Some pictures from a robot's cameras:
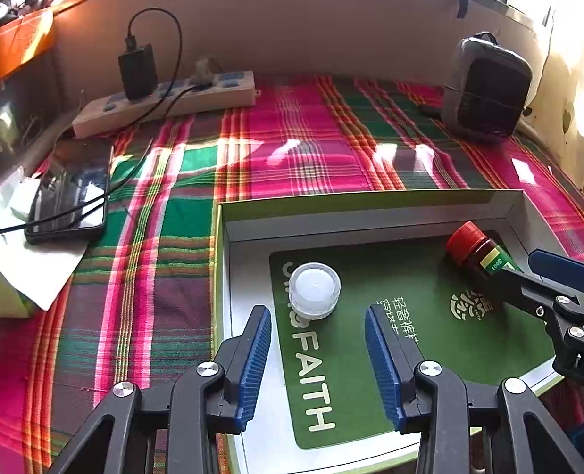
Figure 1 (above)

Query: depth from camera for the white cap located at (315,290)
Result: approximately 5.9 inches
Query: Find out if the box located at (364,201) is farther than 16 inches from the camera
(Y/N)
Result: N
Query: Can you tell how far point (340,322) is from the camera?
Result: approximately 6.1 inches
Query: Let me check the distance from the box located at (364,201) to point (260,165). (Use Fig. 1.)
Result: approximately 4.2 inches
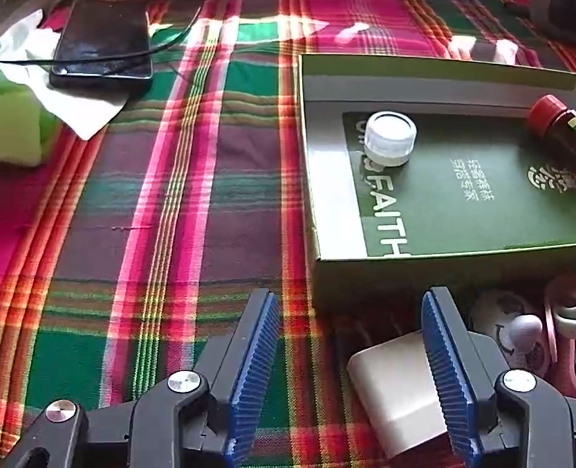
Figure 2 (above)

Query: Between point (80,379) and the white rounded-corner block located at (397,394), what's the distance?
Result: approximately 5.0 inches
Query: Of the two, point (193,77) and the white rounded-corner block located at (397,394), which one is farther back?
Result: point (193,77)
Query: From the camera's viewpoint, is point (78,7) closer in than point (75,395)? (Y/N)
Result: N
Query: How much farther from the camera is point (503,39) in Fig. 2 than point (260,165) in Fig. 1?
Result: 3.9 inches
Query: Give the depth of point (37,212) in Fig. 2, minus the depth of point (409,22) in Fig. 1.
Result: -5.7 inches
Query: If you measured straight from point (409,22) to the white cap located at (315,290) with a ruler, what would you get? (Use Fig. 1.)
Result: approximately 18.5 inches
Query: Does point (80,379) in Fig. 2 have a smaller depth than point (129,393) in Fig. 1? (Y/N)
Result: N
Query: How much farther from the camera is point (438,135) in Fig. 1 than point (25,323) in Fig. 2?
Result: 5.5 inches
